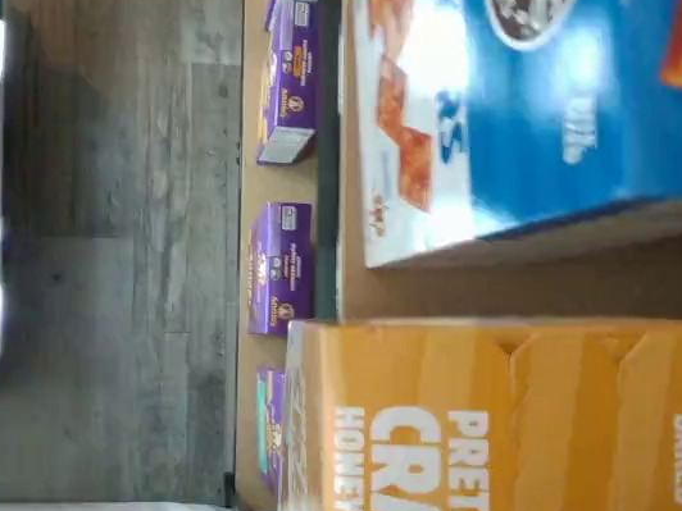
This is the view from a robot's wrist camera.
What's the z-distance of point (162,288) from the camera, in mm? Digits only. 1057
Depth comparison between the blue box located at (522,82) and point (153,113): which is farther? point (153,113)
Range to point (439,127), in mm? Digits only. 249
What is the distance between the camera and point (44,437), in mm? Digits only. 1007
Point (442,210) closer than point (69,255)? yep
